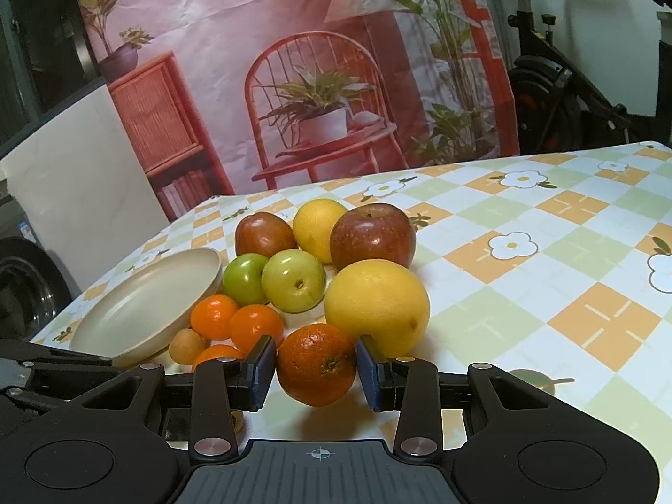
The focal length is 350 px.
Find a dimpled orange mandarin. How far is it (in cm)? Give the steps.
Location: (317, 365)
Edges: (316, 323), (316, 407)
Size in pixels = 407 − 323 = 84 px
Real size ≈ 3.6 cm
Distance from the camera = focal length × real size / size in pixels = 350 × 3.6 / 84 = 15.0 cm
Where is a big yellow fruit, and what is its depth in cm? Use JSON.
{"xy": [376, 306], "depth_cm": 17.2}
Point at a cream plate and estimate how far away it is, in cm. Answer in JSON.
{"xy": [144, 309], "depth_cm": 36.4}
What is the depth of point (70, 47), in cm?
100.3
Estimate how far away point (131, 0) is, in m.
0.670
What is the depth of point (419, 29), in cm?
89.1
